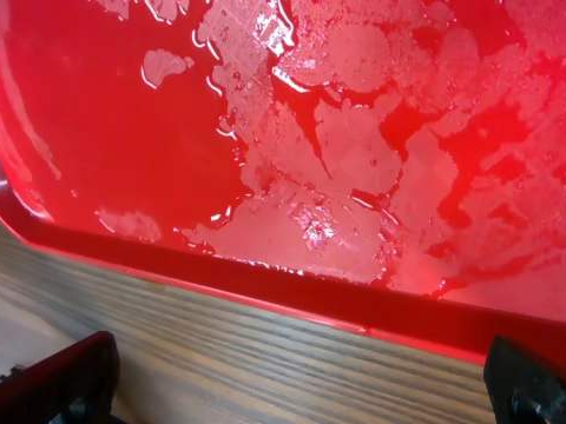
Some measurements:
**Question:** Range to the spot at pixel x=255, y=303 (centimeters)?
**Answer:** around 19.3 cm

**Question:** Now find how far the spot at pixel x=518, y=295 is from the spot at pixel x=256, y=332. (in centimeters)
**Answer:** around 14.1 cm

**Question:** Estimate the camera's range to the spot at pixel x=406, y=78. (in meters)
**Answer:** around 0.127 m

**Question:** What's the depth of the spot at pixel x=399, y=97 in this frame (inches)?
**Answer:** around 5.2 in

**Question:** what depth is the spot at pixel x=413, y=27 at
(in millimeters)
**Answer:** around 121 mm

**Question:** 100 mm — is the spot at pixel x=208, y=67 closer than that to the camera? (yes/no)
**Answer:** no

